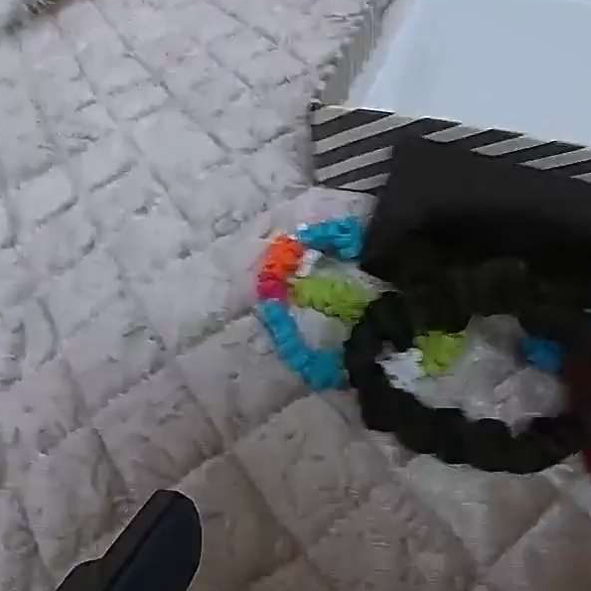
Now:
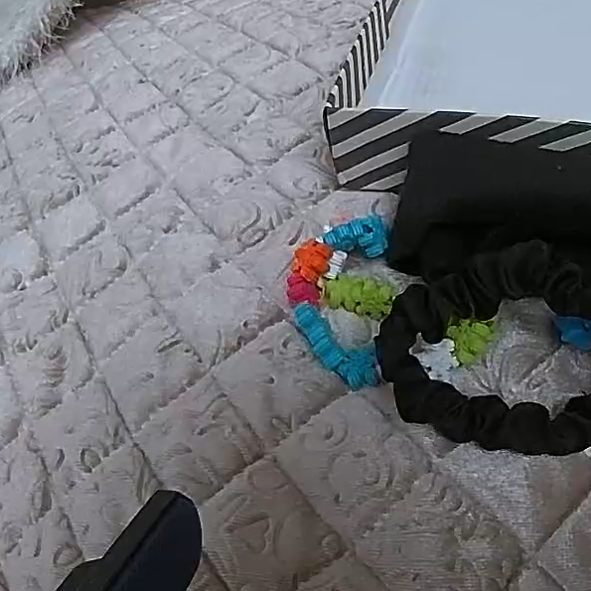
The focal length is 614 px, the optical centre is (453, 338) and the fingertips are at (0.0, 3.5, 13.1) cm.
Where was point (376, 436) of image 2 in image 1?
[336, 440]
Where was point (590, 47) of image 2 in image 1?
[578, 65]
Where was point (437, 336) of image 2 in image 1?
[405, 345]
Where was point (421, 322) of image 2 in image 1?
[391, 329]
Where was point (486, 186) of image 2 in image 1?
[466, 197]
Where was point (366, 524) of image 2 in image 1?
[321, 529]
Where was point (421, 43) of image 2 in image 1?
[412, 45]
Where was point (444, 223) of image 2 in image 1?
[422, 231]
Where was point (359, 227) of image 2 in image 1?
[334, 228]
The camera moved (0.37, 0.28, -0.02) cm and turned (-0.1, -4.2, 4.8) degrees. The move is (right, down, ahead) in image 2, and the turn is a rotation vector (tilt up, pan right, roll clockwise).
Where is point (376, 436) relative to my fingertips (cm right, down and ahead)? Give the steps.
In image 1: (336, 440)
Lens distortion: small
Corrected for the turn = (336, 440) rotated by (0.1, 4.2, -4.8) degrees = (391, 445)
Parallax in x = 391 - 376 = 15 px
Pixels from centre = 391 - 453 = -62 px
Depth = (focal length × move right - pixels from centre × move ahead) / parallax = (614 × 0.37 - (-62) × (-0.02)) / 15 = (227.18 - 1.24) / 15 = 225.94 / 15 = 15.1 cm
Right of the camera = (x - centre x) × depth / focal length = (376 - 453) × 15.1 / 614 = -1.9 cm
Down from the camera = (y - centre y) × depth / focal length = (436 - 338) × 15.1 / 614 = 2.4 cm
From the fingertips = (right, down, depth) - fingertips = (-1.9, 2.4, 15.1) - (0.0, 3.5, 13.1) = (-1.9, -1.1, 2.0) cm
Is that point where the fingertips would close? no
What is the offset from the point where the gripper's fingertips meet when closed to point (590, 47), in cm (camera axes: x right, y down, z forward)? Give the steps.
In image 1: (578, 65)
Lens distortion: too large to triangulate
Depth by eye ≈ 27.8 cm
Right of the camera ≈ 6.9 cm
Down from the camera ≈ -14.6 cm
From the fingertips = (right, down, depth) - fingertips = (6.9, -14.6, 27.8) - (0.0, 3.5, 13.1) = (6.9, -18.1, 14.7) cm
Is that point where the fingertips would close? no
